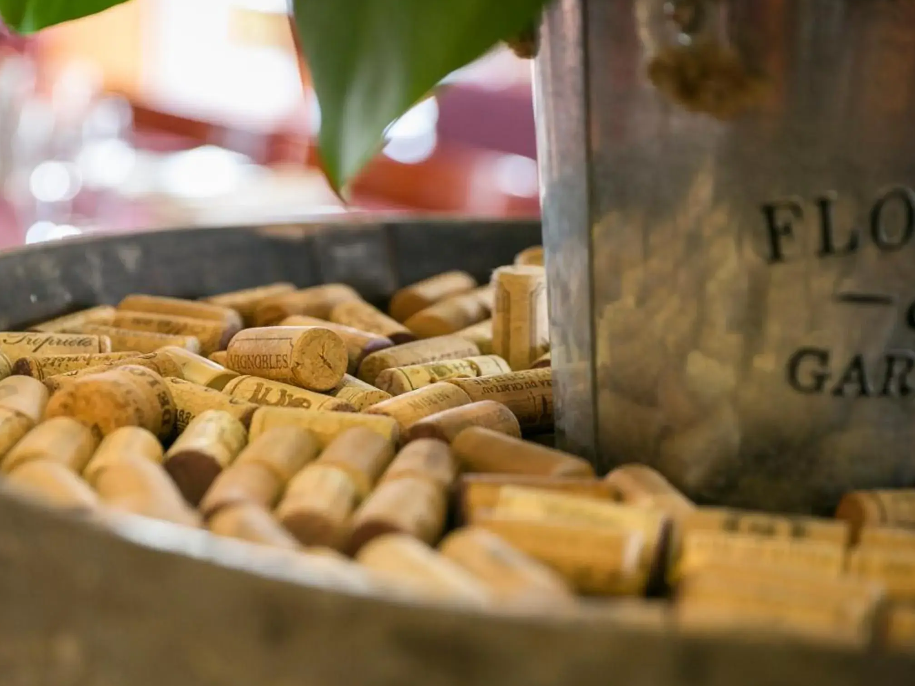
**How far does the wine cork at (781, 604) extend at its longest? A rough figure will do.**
~5 centimeters

